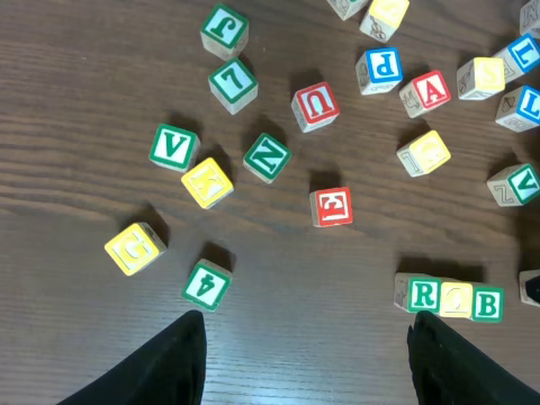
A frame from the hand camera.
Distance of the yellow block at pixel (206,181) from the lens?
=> roughly 29.0 centimetres
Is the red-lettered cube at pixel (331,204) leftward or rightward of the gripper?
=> right
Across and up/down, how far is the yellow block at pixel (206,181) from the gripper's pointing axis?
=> left 7.8 centimetres and down 4.0 centimetres
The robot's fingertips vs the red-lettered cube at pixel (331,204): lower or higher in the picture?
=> lower
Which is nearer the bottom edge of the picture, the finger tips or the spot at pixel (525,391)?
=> the spot at pixel (525,391)
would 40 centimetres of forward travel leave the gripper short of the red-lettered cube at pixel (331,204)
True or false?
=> false
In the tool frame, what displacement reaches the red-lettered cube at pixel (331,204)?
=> right 2.1 centimetres, down 6.3 centimetres and forward 20.3 centimetres
